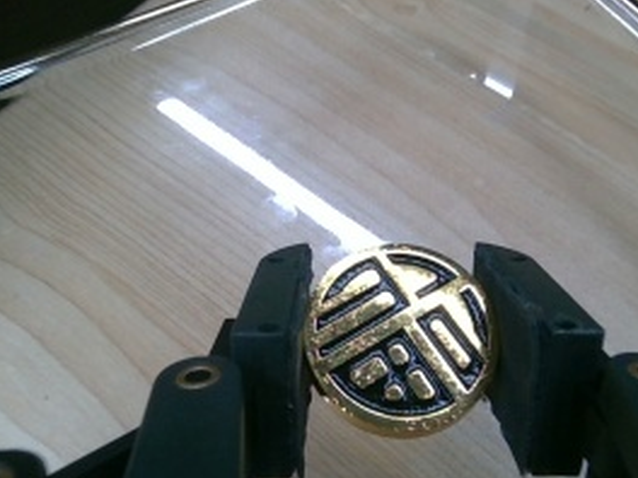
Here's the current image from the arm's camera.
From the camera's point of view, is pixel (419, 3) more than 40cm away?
no
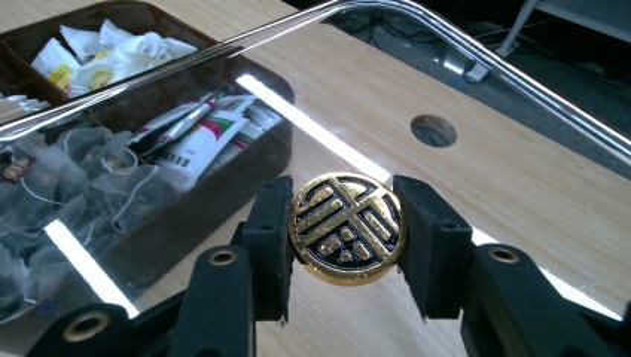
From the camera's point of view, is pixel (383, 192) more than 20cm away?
no
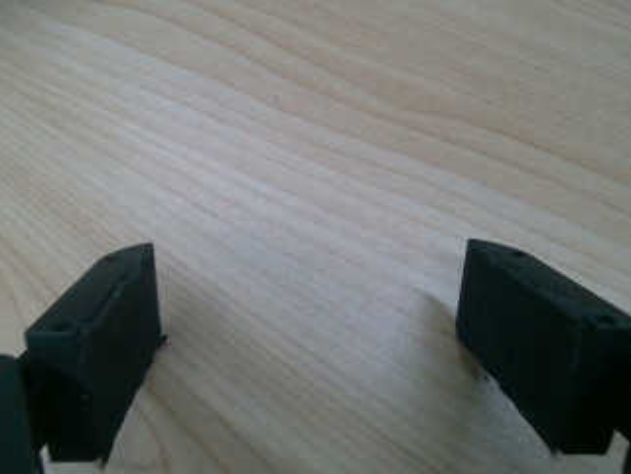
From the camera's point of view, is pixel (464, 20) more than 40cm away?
no
